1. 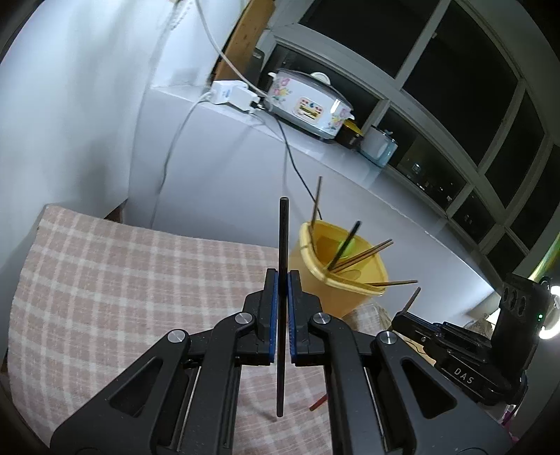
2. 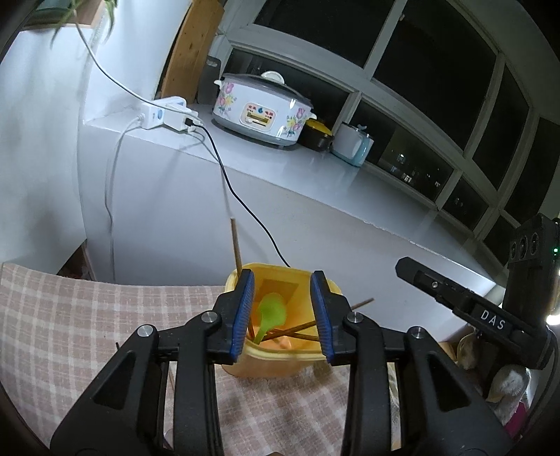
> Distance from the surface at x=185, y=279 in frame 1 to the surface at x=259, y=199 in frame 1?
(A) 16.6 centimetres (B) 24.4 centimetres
B
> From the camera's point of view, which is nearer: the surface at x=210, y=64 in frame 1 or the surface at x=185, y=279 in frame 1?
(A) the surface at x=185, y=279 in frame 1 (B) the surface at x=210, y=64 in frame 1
A
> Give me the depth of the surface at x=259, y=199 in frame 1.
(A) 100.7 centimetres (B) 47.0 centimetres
B
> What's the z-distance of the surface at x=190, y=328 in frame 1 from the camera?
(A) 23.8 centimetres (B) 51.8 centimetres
A
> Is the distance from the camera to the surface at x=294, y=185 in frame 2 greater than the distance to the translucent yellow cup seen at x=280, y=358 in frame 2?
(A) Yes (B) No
A
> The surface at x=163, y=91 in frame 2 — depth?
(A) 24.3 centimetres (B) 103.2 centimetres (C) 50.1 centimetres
C
